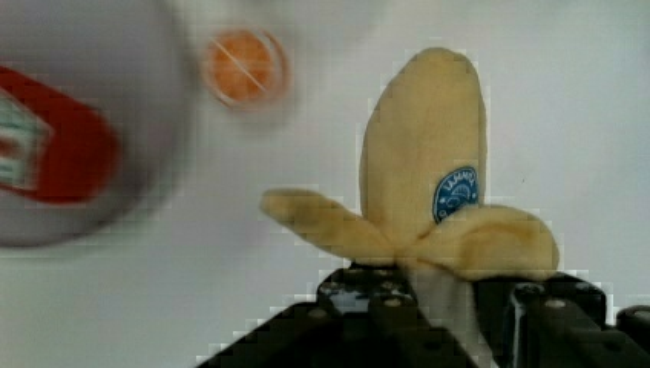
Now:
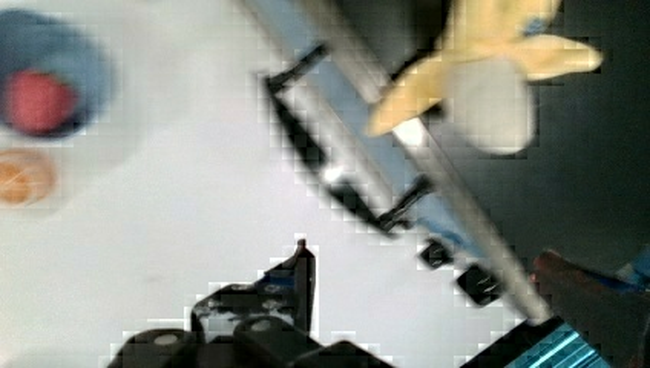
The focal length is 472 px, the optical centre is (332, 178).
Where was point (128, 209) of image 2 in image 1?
out of view
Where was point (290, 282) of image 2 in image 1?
on the gripper
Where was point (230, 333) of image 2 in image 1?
on the gripper
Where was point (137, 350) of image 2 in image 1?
on the gripper
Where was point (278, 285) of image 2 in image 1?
on the gripper
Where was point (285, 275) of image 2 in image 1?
on the gripper
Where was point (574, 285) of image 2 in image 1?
on the gripper
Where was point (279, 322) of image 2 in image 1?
on the gripper
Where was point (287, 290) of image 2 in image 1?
on the gripper
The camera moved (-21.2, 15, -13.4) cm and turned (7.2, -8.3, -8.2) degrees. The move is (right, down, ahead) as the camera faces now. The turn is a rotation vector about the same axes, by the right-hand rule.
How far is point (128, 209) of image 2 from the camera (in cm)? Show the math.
Same point in image 1: out of view, so can't triangulate
Depth by eye ≈ 52.4 cm
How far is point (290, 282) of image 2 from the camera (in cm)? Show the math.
Same point in image 1: it moves with the camera, so can't triangulate
Depth by eye ≈ 13.0 cm
